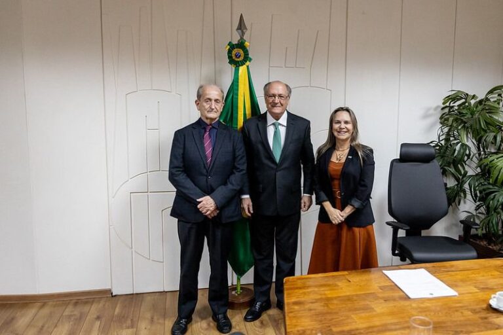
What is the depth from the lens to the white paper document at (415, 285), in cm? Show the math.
Edges: (382, 271), (457, 294)
True span parallel to the image plane ≈ 35.4 cm
Apparent span = √((457 − 382)² + (294 − 271)²) = 78 px
Focal length ≈ 390 px
Distance = focal length × true span ÷ apparent span = 390 × 35.4 ÷ 78 = 177.0 cm
